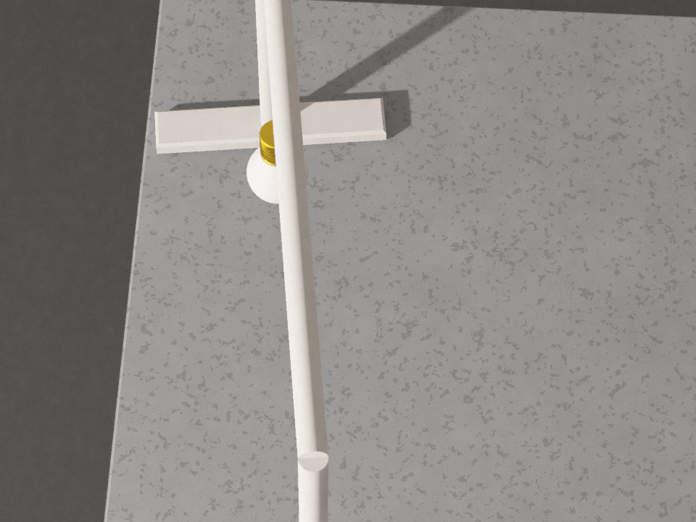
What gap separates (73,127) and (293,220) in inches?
65.59

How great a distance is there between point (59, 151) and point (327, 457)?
1712mm

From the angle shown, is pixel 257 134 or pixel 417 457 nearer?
pixel 417 457

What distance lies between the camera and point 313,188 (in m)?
1.497

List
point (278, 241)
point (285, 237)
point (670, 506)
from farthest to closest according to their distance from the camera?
1. point (278, 241)
2. point (670, 506)
3. point (285, 237)

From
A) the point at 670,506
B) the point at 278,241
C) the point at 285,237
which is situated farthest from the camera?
the point at 278,241

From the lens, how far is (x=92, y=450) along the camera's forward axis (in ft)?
7.941

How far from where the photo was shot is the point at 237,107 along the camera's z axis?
59.58 inches

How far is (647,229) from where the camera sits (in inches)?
58.43

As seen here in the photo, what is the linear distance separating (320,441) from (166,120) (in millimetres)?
605

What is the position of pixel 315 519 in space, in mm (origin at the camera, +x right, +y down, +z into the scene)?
(-15, 118, 988)

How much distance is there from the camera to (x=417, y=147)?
1514 millimetres

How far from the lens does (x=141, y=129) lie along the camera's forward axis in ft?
8.608

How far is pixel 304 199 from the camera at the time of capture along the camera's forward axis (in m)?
1.001

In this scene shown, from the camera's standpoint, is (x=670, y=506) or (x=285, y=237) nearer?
(x=285, y=237)

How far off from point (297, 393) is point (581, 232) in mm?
565

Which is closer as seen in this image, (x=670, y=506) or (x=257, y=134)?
(x=670, y=506)

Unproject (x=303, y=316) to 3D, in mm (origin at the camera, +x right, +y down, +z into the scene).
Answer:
(-20, 25, 969)

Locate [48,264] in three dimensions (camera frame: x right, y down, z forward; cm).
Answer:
(-35.1, 0.5, 253.3)

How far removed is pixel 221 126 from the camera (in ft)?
4.940

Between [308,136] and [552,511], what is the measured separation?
1.038 ft

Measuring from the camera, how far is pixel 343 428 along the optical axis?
1.410 meters

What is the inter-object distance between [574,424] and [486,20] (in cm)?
32.3
